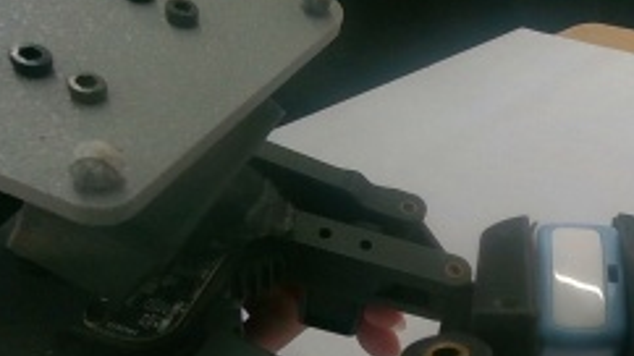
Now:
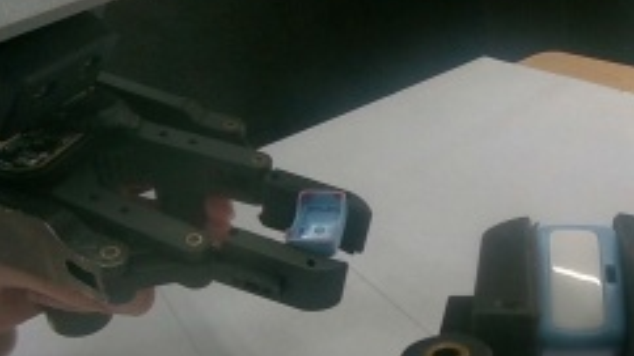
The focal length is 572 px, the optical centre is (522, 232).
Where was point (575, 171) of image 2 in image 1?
[624, 147]
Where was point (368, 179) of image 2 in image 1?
[406, 154]
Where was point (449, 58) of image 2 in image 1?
[478, 32]
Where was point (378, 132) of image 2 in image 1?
[414, 105]
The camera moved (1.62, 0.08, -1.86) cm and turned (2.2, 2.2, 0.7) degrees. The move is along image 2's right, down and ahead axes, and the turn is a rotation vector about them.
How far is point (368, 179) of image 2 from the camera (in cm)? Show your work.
Match in image 1: (406, 154)
Lens distortion: small
With the camera's turn undone = (406, 154) rotated by (-2.2, -2.2, -0.7) degrees = (383, 177)
Parallax in x = 383 − 368 = 15 px
Pixels from centre = 383 − 522 = -139 px
Depth = (focal length × move right − pixels from centre × move ahead) / parallax = (572 × 1.62 − (-139) × (-1.86)) / 15 = (926.64 − 258.54) / 15 = 668.1 / 15 = 44.5 cm
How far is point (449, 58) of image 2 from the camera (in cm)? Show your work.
Match in image 1: (478, 32)
Lens distortion: small
With the camera's turn undone = (478, 32) rotated by (-2.2, -2.2, -0.7) degrees = (454, 56)
Parallax in x = 454 − 449 = 5 px, too small to triangulate
Depth by eye ≈ 142.3 cm
